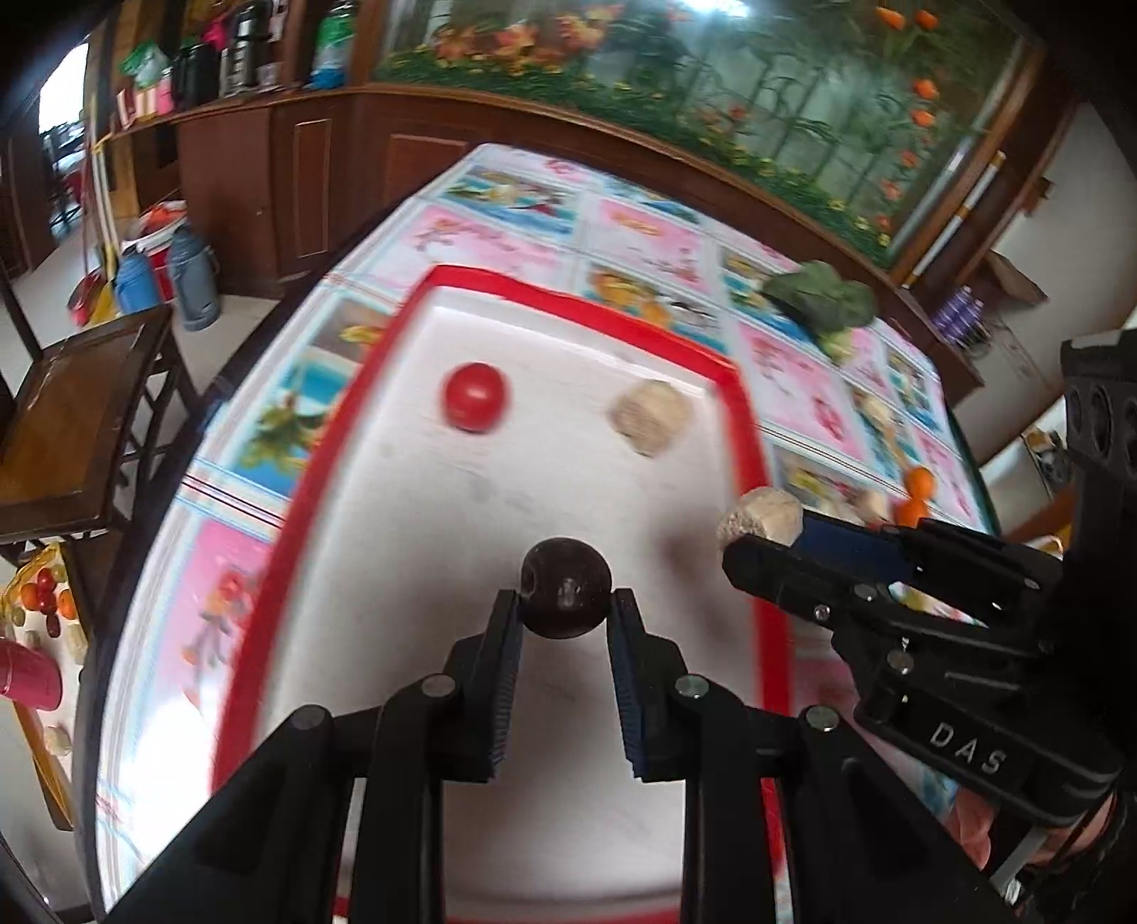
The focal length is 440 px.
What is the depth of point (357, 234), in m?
0.247
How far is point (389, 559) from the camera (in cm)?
15.8
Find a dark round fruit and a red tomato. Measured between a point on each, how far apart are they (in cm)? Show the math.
Dark round fruit: at (566, 578), depth ≈ 11.0 cm
Red tomato: at (475, 392), depth ≈ 18.1 cm
Offset across the image ≈ 7.5 cm
Depth offset = 18.1 - 11.0 = 7.1 cm
Straight-line distance = √(offset across the image² + depth offset²) = √(7.5² + 7.1²) = 10.3 cm
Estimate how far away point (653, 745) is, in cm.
6.7
